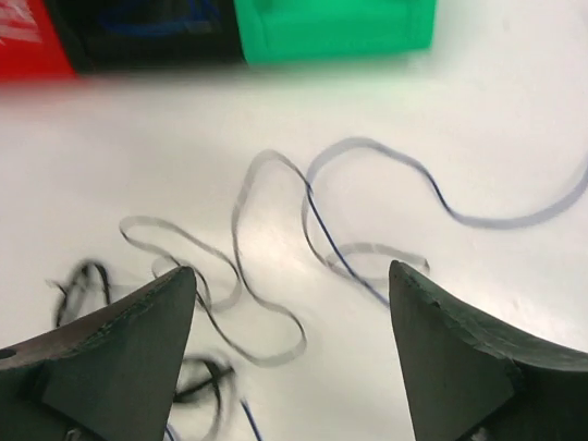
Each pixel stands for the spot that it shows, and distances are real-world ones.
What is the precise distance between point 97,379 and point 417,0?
0.261m

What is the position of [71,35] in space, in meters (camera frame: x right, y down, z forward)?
(-0.143, -0.119, 0.277)

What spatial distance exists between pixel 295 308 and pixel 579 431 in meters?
0.226

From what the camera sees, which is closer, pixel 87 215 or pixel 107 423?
pixel 107 423

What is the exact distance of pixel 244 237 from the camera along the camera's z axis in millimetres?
286

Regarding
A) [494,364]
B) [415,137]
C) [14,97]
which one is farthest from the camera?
[14,97]

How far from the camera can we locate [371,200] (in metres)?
0.280

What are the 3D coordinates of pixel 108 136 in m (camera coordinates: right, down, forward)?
(-0.134, -0.061, 0.313)

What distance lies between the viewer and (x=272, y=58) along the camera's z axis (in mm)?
280

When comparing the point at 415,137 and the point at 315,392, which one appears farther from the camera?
the point at 415,137

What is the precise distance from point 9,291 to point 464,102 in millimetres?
335

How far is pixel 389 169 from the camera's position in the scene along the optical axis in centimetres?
28.3

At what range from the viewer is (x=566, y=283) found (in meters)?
0.254

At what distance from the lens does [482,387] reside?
0.071 metres

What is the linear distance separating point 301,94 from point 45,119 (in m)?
0.192

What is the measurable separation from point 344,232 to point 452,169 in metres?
0.082

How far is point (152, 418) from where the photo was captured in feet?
0.360

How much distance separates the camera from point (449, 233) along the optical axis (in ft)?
0.883

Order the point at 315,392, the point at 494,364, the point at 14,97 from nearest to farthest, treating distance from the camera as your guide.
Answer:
the point at 494,364, the point at 315,392, the point at 14,97

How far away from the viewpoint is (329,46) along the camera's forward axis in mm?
273

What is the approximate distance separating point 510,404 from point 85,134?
0.327m

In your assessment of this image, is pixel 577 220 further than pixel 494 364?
Yes

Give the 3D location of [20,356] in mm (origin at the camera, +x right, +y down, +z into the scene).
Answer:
(-47, 23, 74)
